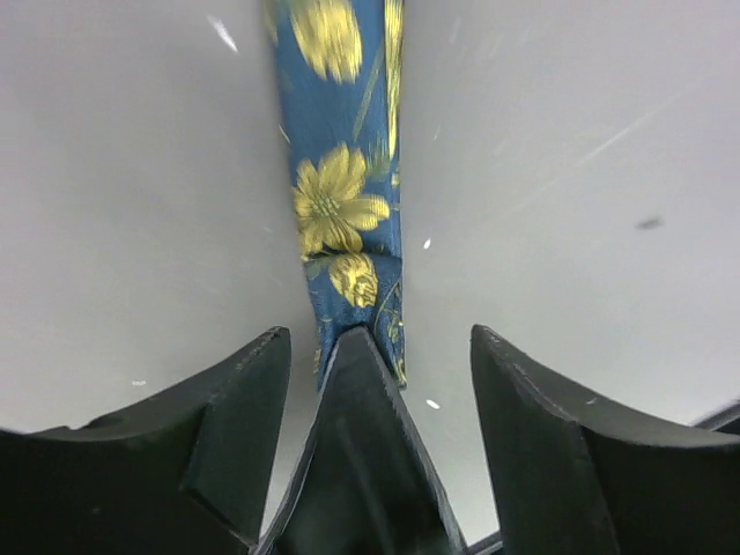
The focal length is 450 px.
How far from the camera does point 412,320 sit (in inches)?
8.23

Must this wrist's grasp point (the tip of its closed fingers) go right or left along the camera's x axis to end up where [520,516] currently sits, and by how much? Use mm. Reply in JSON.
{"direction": "right", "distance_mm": 30}

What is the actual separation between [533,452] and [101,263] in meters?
0.179

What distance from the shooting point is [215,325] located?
203 mm

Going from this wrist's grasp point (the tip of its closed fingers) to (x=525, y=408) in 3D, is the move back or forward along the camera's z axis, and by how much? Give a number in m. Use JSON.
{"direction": "back", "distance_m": 0.057}

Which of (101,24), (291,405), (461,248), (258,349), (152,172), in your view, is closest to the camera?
(258,349)

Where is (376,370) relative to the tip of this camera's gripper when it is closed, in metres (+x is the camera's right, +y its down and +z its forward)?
(-0.001, 0.017, 0.026)

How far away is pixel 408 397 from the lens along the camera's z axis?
9.10 inches

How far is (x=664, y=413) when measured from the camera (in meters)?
0.253

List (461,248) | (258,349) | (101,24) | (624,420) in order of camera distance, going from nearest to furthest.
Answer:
1. (624,420)
2. (258,349)
3. (101,24)
4. (461,248)

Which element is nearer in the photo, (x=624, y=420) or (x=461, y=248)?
(x=624, y=420)

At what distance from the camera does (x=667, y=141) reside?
0.178 m

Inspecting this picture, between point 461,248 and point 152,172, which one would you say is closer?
point 152,172

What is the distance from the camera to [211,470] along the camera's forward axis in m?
0.083

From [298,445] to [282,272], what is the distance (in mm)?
106

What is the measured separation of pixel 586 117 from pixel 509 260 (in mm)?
64

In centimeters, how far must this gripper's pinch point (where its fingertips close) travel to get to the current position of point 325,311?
4.3

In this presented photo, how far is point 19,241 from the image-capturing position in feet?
0.584

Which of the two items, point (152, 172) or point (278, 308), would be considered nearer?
point (152, 172)

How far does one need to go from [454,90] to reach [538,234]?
0.231ft

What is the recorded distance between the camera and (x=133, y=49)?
0.150 meters

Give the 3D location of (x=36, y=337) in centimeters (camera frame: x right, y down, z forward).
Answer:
(-15.1, 2.6, 19.9)

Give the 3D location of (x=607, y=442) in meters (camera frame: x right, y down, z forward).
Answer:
(0.030, 0.021, 0.059)

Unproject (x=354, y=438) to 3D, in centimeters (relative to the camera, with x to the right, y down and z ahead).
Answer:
(-0.8, 6.0, 16.9)

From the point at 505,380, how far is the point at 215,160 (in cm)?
13.0

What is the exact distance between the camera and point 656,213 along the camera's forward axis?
0.631 feet

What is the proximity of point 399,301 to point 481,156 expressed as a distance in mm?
67
